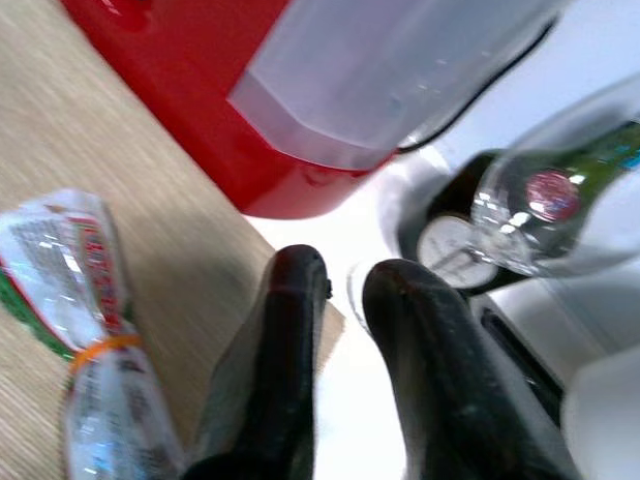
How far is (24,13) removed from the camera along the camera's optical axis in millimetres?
203

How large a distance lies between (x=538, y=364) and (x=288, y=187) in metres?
0.280

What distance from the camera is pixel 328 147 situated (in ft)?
0.684

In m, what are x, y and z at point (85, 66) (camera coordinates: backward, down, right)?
(-0.211, -0.090, -0.122)

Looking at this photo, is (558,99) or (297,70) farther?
(558,99)

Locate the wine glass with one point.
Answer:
(553, 210)

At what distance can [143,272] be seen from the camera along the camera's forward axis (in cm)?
17.7

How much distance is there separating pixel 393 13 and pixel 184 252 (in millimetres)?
137

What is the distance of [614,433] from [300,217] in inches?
8.29

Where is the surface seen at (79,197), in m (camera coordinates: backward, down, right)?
(-0.159, -0.017, -0.094)

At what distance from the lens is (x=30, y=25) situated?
7.95 inches

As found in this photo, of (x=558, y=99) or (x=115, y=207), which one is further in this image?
(x=558, y=99)

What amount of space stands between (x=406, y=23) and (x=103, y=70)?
0.520ft

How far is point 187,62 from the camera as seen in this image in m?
0.194

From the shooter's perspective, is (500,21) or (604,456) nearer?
(500,21)

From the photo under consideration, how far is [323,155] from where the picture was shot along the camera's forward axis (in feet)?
0.699

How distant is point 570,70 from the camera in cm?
30.5

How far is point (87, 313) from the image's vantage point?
134mm
